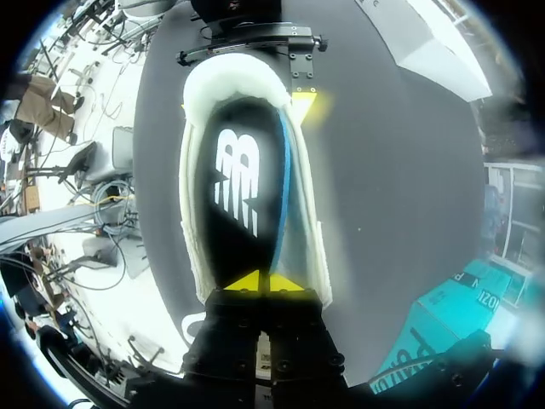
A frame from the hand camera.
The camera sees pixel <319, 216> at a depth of 18.2 centimeters.
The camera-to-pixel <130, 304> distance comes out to 105.4 centimeters.
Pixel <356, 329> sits 20.6 centimeters from the camera.
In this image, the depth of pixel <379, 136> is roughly 17.0 centimeters.
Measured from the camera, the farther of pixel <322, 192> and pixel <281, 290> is pixel <322, 192>.
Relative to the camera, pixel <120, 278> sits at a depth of 63.5 centimeters.
